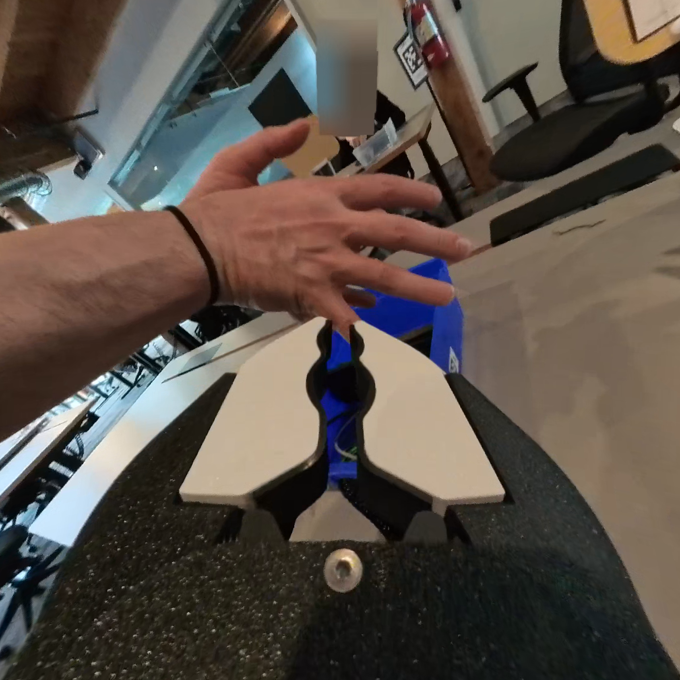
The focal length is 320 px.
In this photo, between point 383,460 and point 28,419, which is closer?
point 383,460

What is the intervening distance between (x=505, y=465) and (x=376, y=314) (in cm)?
49.2

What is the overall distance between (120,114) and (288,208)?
223.57 inches

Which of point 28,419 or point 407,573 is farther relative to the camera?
point 28,419

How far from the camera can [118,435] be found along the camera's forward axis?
1192 mm

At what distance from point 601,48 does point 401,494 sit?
1.972ft

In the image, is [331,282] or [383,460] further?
[331,282]

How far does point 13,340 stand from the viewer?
0.147m

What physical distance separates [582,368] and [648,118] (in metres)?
1.372

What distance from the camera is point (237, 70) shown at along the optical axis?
3764 mm

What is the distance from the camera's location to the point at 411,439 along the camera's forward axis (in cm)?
7.4

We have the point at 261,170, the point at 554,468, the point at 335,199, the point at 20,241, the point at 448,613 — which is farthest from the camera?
the point at 261,170

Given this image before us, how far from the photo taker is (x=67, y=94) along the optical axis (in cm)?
419.1

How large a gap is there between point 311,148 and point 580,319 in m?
1.888

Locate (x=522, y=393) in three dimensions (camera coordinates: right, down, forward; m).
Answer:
(0.199, 0.059, 0.348)

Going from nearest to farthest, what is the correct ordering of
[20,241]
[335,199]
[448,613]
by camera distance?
1. [448,613]
2. [20,241]
3. [335,199]

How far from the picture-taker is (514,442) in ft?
0.238

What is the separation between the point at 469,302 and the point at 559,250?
0.142 m

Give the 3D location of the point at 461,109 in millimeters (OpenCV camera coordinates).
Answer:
(815, -1519, 2169)

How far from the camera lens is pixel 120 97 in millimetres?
4133

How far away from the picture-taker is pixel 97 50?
146.94 inches

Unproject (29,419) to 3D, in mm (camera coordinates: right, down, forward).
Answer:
(-165, 43, 174)

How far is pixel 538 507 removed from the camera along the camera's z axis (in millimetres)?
59
